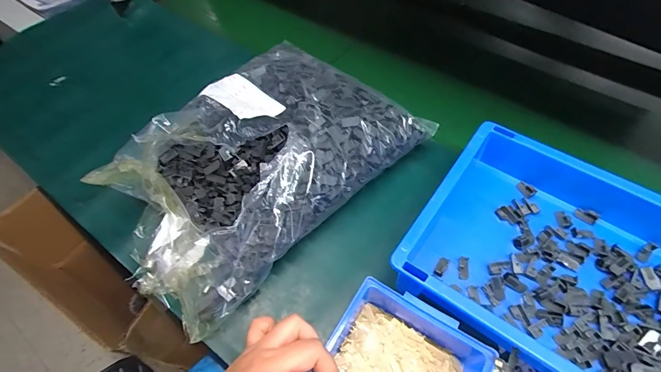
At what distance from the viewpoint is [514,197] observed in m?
0.406

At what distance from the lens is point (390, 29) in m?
0.634

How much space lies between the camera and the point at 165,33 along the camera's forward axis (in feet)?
2.199

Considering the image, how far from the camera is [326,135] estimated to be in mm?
392

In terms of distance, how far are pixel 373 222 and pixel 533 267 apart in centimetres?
17.1

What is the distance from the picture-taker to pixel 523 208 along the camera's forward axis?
394 mm

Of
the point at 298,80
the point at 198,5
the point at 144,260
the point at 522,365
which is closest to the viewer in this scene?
the point at 522,365

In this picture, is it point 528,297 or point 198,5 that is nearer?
point 528,297

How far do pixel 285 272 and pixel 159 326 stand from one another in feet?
0.969

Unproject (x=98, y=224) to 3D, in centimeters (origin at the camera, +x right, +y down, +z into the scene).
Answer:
(-28.1, 4.7, 42.9)

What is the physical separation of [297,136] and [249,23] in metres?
0.406

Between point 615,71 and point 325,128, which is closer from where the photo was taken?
point 325,128

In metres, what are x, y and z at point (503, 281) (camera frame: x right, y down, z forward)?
(0.173, 0.095, 0.353)

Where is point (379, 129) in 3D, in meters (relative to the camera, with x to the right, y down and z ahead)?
(0.057, -0.066, 0.412)

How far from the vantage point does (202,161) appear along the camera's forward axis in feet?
1.344

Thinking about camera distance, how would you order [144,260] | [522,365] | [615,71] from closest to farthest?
[522,365], [144,260], [615,71]

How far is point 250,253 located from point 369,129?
19.0 centimetres

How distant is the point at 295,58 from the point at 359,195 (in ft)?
0.612

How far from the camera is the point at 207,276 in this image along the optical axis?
380 millimetres

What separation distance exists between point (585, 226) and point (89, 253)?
2.799ft

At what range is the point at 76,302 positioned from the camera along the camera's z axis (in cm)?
73.0

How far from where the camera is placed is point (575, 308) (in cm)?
33.5

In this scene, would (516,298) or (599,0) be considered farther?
(599,0)
